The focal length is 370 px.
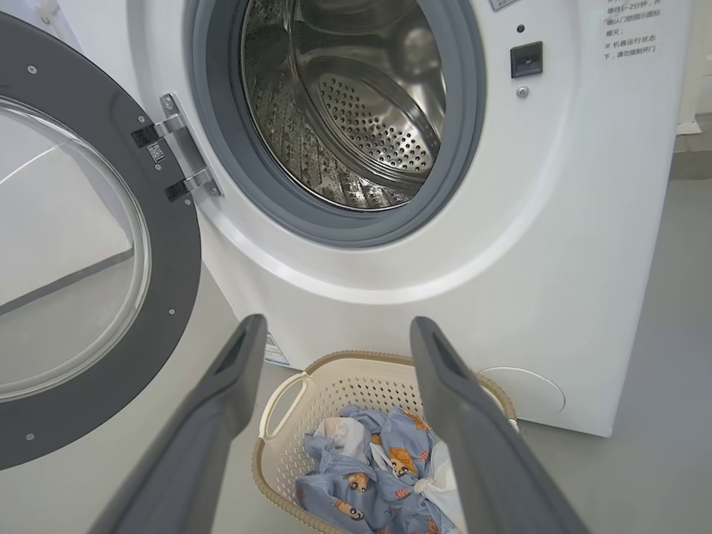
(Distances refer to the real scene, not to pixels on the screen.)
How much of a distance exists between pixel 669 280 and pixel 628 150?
0.534 meters

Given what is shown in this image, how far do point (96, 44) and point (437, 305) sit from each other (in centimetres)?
50.2

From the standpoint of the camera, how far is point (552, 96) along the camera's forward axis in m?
0.273

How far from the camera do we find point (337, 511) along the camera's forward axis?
1.259 feet

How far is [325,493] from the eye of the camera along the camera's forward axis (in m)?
0.384

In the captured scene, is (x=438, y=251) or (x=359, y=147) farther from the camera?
(x=359, y=147)

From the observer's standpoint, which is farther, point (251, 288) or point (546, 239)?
point (251, 288)

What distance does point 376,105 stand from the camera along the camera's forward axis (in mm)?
642

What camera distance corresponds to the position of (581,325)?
1.184 ft

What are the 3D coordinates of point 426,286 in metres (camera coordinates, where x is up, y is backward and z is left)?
(-0.023, -0.434, -0.083)

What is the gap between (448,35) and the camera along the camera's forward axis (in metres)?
0.272

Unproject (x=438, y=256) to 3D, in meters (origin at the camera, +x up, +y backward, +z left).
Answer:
(0.012, -0.409, -0.091)

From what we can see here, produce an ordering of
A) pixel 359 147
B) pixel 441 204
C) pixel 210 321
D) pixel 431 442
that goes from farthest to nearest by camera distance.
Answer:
pixel 210 321
pixel 359 147
pixel 431 442
pixel 441 204

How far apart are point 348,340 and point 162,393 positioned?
1.501 ft

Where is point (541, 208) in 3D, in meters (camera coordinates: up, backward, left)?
(0.049, -0.313, -0.154)

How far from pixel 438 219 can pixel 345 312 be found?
0.197 metres

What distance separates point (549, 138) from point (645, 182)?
72 millimetres

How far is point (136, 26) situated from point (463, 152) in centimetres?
37.6

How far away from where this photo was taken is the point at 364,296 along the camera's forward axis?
480mm

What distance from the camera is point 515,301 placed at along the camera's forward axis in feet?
1.240

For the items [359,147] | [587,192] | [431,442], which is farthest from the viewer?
[359,147]

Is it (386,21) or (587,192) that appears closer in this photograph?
(587,192)

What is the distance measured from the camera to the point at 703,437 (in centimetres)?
43.5
